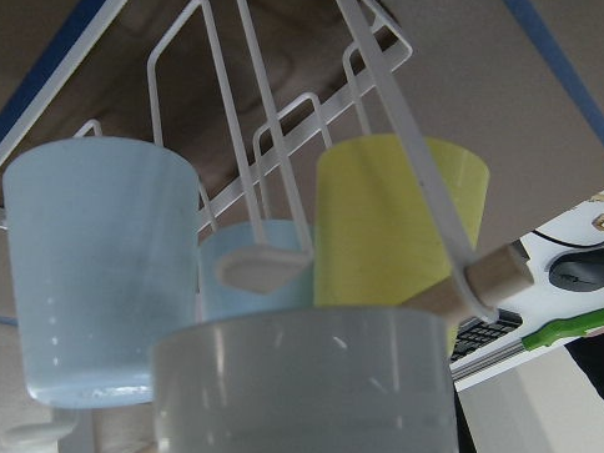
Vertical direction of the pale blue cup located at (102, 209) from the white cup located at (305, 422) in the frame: up
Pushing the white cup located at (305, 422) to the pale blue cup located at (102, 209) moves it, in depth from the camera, farther
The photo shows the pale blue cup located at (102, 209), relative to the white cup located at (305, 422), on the left.
